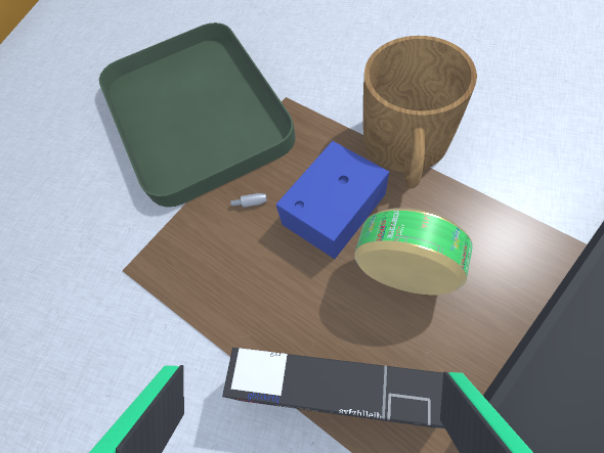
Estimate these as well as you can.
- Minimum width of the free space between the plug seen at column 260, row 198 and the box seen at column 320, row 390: 14.5 centimeters
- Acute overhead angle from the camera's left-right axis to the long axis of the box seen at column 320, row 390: 8 deg
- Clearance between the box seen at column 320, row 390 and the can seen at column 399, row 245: 6.4 centimeters
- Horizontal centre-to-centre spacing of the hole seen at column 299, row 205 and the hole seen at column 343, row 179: 4.6 centimeters
